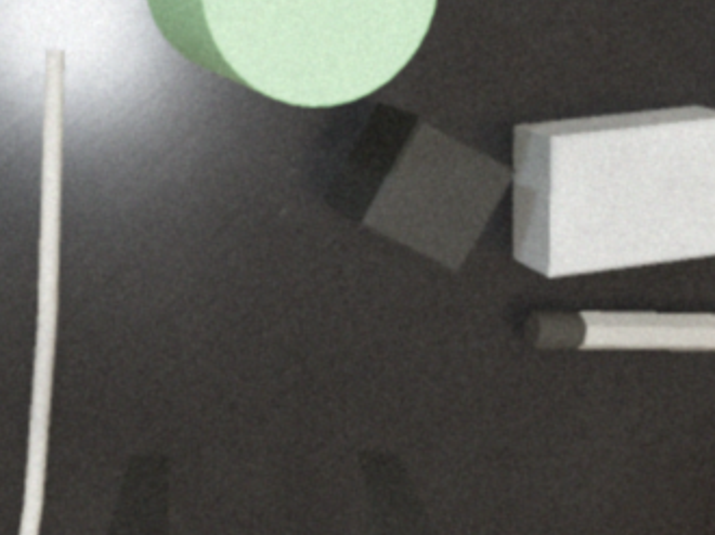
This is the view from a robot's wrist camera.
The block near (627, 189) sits 30.1 centimeters from the camera.
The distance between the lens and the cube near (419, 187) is 27.3 centimeters.
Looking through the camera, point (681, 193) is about 30.7 centimeters away.
